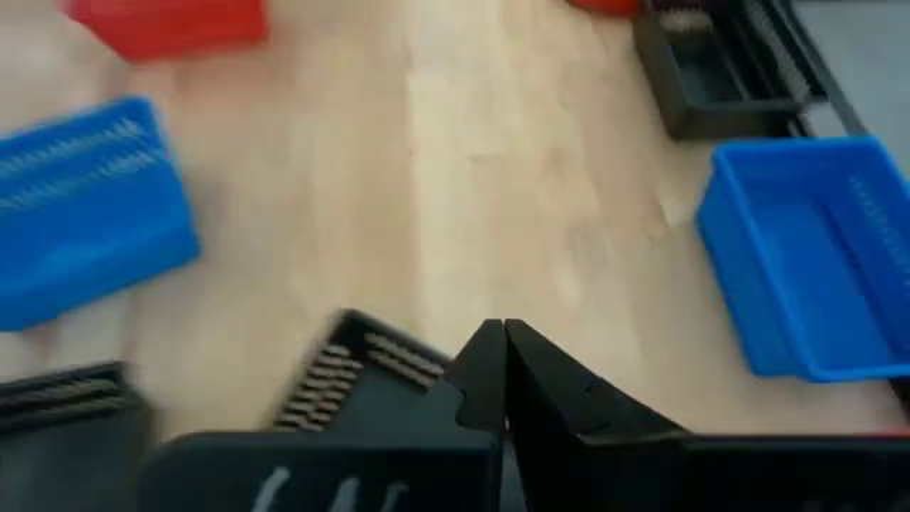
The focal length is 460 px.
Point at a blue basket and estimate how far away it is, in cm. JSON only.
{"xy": [95, 222], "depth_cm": 32.4}
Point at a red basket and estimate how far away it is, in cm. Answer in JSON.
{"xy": [152, 29], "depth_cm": 36.7}
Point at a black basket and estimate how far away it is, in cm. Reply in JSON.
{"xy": [728, 70], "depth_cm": 41.0}
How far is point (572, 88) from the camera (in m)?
0.40
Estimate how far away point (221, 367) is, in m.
0.28
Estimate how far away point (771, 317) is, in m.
0.27
